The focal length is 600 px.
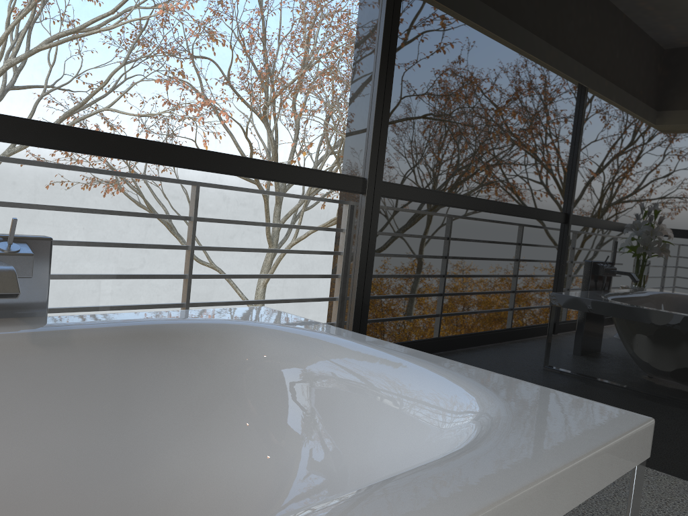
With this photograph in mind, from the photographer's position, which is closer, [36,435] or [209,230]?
[36,435]

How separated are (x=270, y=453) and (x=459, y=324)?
155cm

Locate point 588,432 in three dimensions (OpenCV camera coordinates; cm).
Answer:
(46, 34, 111)

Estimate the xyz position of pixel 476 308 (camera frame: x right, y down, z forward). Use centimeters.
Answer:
(64, 27, 289)

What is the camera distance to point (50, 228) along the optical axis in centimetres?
361

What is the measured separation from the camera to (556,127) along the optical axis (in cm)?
264

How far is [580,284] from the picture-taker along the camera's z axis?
2.54 m

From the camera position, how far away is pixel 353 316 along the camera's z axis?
3373mm

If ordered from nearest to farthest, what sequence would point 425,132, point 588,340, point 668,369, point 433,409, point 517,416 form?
1. point 517,416
2. point 433,409
3. point 668,369
4. point 588,340
5. point 425,132

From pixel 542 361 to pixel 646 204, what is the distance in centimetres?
80

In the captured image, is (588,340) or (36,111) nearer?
(588,340)

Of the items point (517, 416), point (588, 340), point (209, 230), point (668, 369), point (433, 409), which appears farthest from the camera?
point (209, 230)

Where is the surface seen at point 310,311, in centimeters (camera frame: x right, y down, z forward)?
(-29, 51, 510)

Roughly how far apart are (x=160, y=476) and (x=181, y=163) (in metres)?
1.38

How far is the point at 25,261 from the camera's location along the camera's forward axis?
1556mm

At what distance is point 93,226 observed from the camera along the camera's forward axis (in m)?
3.75

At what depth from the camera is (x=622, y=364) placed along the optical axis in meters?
2.42

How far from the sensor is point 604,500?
2.00m

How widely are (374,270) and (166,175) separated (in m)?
1.71

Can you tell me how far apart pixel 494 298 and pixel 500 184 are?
21.3 inches

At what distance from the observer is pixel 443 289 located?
3026mm

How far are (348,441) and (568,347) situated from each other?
4.61 feet

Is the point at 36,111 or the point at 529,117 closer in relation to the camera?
the point at 529,117
